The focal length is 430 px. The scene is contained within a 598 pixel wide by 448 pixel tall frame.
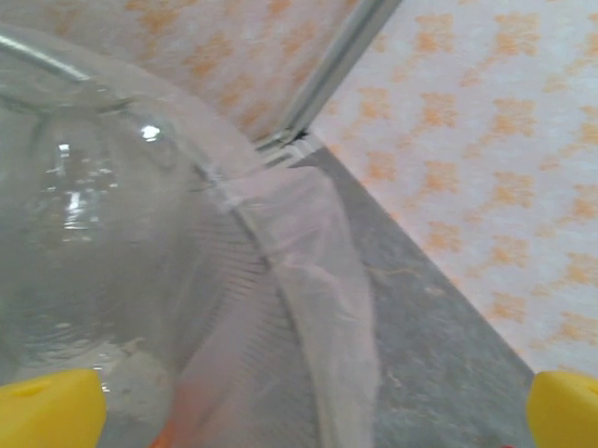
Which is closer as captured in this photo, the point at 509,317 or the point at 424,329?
the point at 424,329

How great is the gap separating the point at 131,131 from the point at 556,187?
527mm

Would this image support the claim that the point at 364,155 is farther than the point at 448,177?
Yes

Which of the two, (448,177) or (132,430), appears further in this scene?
(448,177)

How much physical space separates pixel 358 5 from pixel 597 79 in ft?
0.93

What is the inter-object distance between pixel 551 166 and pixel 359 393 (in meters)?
0.48

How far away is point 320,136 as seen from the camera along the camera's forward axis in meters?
0.69

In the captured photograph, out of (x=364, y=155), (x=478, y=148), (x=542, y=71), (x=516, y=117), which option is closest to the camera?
(x=542, y=71)

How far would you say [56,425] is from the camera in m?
0.08

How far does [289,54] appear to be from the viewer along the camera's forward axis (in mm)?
510

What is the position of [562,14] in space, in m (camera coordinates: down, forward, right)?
(-0.223, 0.448, 0.281)

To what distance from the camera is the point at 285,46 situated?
485mm

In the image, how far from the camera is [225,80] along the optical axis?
1.485 feet

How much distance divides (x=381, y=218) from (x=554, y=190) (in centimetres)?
23.3

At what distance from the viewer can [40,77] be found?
0.502ft

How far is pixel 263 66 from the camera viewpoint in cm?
48.8

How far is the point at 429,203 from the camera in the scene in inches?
24.87

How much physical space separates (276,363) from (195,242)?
5.9 centimetres

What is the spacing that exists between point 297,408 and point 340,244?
60 mm

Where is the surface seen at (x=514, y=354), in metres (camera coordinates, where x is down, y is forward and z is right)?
(0.199, 0.635, 0.329)

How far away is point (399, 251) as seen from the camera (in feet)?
2.07

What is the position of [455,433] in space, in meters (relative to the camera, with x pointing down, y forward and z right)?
(0.253, 0.502, 0.189)

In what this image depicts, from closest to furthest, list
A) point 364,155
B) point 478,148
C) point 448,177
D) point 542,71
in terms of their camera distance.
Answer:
1. point 542,71
2. point 478,148
3. point 448,177
4. point 364,155
